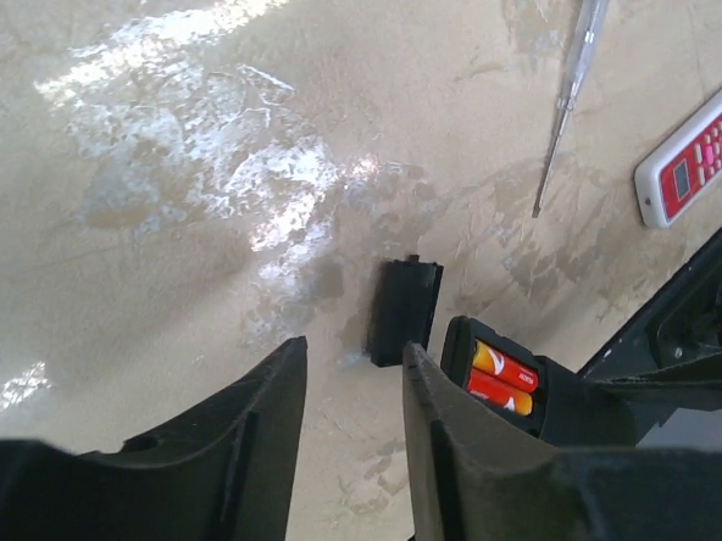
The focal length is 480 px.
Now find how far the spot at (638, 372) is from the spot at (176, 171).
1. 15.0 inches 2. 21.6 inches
1
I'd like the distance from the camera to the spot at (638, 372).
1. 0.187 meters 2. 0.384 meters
2
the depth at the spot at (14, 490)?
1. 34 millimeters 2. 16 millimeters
1
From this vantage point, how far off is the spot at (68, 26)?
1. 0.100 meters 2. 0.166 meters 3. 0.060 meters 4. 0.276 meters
2
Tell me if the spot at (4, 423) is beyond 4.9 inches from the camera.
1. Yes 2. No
1
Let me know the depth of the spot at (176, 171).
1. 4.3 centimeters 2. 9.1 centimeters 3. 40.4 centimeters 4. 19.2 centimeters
4
